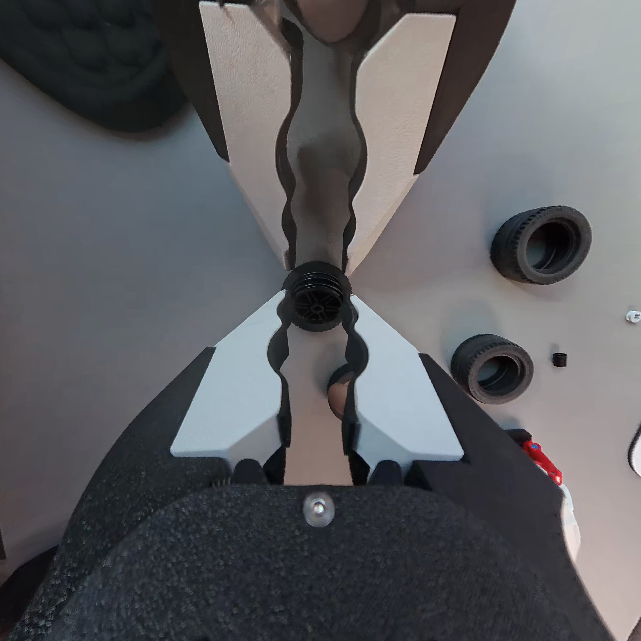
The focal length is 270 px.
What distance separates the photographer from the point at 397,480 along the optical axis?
0.06 meters

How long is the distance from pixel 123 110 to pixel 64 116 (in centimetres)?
4.0

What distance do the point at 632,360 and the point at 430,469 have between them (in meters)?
0.24

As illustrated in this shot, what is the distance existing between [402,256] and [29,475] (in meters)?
0.31

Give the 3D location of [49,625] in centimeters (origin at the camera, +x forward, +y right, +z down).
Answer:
(4.0, -4.0, 4.5)

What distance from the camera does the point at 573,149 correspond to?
15.7 cm

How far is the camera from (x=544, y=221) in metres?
0.15

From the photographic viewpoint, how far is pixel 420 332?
0.18 metres

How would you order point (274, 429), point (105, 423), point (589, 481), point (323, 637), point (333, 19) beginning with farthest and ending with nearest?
point (589, 481) > point (105, 423) > point (333, 19) > point (274, 429) > point (323, 637)

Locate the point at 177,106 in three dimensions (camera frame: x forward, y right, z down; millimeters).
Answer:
(143, -76, -114)

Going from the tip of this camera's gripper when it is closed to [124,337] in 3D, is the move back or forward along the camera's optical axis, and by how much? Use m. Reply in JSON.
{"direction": "forward", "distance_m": 0.024}

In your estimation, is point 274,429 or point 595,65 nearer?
point 274,429

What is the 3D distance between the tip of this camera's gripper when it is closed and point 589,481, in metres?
0.27

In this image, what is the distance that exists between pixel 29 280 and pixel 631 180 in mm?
372

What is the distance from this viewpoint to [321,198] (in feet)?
0.52

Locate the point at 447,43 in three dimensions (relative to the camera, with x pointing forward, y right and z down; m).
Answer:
(0.074, 0.035, -0.076)

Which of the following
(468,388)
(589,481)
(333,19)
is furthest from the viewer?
(589,481)

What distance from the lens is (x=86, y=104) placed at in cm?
13.2

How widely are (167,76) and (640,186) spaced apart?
274mm

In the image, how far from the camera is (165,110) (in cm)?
14.1

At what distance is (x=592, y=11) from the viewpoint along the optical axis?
141 millimetres

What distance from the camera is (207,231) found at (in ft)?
0.53

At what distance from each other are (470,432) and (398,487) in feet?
0.09

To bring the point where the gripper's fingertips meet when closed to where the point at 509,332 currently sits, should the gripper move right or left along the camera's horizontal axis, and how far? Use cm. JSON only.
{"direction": "right", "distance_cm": 13.0}

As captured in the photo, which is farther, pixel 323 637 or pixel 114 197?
pixel 114 197

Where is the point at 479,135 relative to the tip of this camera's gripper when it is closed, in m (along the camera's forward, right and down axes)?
(0.001, 0.091, -0.091)
